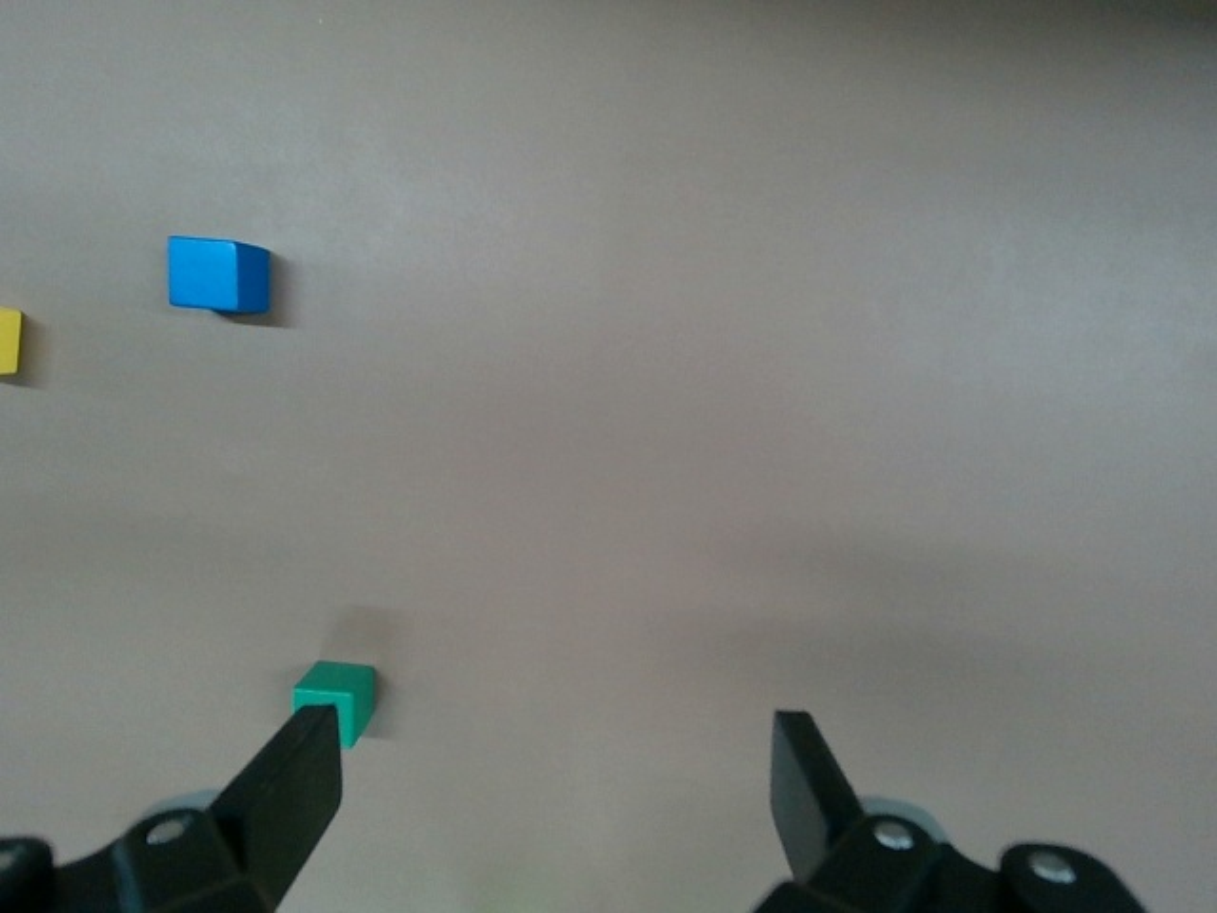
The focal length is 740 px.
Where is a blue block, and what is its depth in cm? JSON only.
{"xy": [217, 274], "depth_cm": 52.1}
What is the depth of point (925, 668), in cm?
62.9
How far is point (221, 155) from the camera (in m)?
0.56
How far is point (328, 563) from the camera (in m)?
0.61
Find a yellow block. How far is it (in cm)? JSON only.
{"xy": [10, 318], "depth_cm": 56.4}
